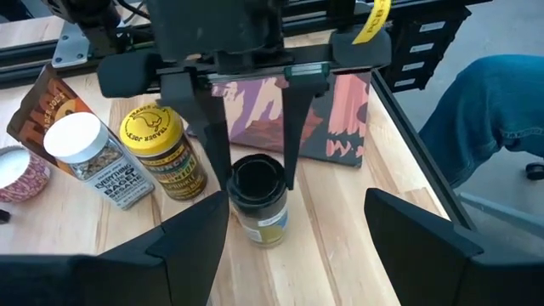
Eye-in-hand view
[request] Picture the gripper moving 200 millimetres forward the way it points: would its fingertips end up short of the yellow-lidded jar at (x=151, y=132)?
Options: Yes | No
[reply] No
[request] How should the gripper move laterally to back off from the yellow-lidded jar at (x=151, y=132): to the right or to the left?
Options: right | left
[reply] right
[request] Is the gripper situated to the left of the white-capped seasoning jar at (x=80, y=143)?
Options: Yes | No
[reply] No
